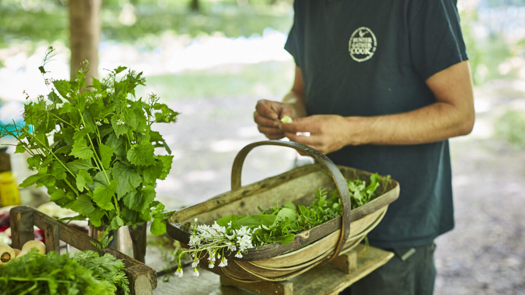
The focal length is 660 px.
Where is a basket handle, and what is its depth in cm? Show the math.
Position in the image: (319, 159)
Edges: (248, 144), (350, 209)
Span in pixels = √((350 − 248)² + (209 − 144)²) = 121 px
Real span ≈ 22.8 cm
Depth = focal length × real span ÷ span in pixels = 660 × 22.8 ÷ 121 = 124.4 cm
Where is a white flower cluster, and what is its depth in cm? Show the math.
Position in the image: (216, 245)
Edges: (177, 258), (255, 229)
Span in pixels = √((255 − 177)² + (258 − 229)²) = 83 px
Real span ≈ 14.5 cm
Depth = focal length × real span ÷ span in pixels = 660 × 14.5 ÷ 83 = 115.3 cm
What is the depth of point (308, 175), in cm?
155.1
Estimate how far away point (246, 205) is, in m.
1.422
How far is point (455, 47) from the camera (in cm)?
142.5
